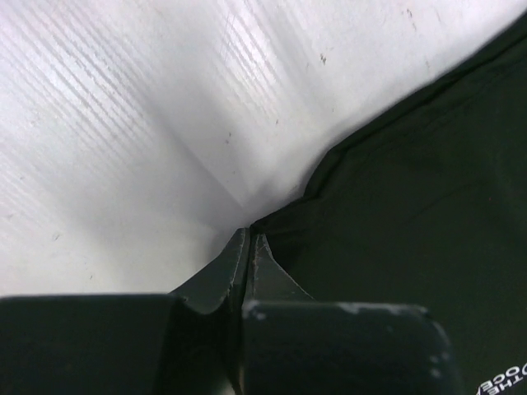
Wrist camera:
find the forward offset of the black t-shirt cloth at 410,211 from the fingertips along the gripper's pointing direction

roughly 2.1 cm

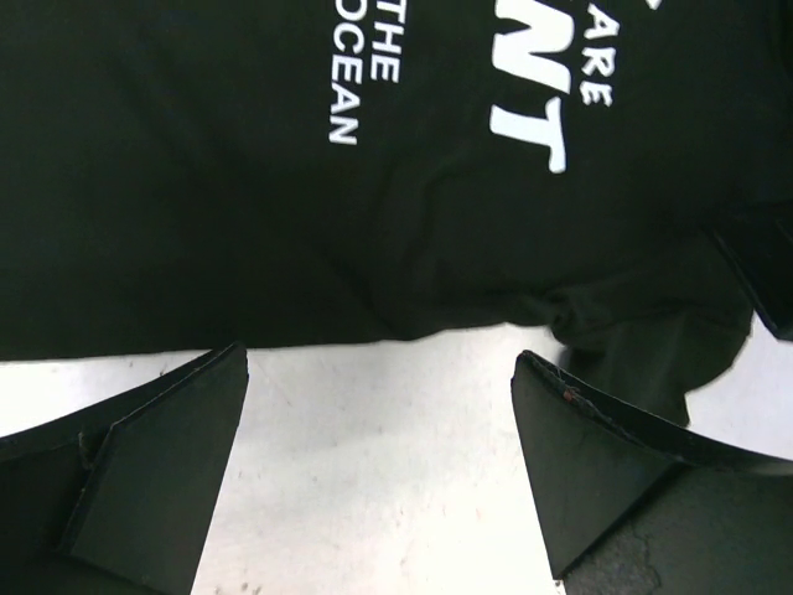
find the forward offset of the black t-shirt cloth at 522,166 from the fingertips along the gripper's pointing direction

roughly 12.5 cm

